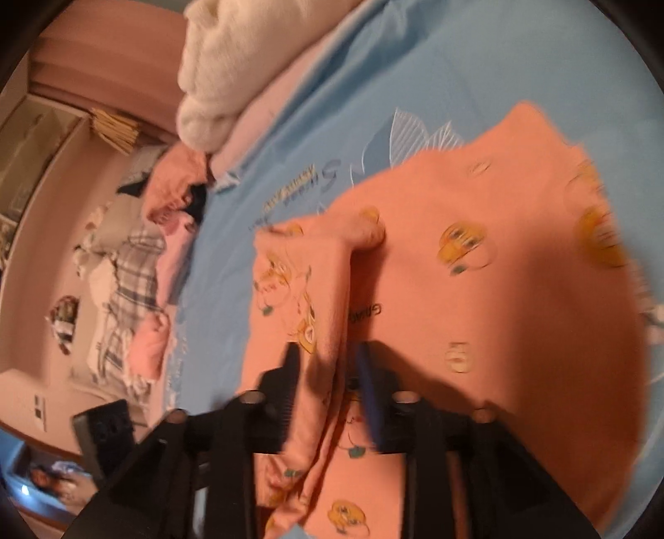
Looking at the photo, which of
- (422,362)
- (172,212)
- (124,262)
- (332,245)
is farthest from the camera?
(124,262)

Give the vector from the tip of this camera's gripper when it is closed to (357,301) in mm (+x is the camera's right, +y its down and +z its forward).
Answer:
(12, -28, 3)

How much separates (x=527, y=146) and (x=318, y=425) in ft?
0.552

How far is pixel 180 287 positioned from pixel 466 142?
26.70 inches

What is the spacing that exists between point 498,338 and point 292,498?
148 millimetres

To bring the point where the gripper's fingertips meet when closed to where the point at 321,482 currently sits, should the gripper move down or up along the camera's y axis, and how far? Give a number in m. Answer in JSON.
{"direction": "down", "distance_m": 0.074}

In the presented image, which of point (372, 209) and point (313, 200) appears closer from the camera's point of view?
point (372, 209)

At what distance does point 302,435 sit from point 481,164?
0.161 metres

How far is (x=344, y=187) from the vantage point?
0.187 m

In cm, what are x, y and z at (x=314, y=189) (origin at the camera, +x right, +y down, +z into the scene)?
(-1.6, -8.8, 22.0)

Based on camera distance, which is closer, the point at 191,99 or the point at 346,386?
the point at 346,386

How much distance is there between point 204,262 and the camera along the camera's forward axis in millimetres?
452

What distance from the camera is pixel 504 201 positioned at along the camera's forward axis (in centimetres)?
8.8

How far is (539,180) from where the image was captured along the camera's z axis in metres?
0.075

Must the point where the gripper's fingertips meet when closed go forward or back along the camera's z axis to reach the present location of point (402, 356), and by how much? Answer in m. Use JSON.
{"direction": "back", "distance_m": 0.024}

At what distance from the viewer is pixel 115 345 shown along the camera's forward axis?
73.7 cm

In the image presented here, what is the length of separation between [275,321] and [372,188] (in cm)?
10.3

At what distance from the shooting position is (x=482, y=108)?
0.106 metres

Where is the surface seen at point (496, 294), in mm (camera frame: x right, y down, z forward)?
(62, 3, 82)

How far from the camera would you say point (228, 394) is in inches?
8.95

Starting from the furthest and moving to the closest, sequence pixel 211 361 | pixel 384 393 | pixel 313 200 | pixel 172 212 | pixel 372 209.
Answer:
pixel 172 212, pixel 211 361, pixel 313 200, pixel 372 209, pixel 384 393

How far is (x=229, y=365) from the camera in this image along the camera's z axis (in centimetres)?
24.4

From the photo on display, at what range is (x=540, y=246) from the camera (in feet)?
0.238

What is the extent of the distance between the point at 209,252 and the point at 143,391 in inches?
28.90

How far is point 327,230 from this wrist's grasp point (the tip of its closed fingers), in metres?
0.067

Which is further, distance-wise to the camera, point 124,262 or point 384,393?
point 124,262

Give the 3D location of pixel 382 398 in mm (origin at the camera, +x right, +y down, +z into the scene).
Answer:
(16, 36, 75)
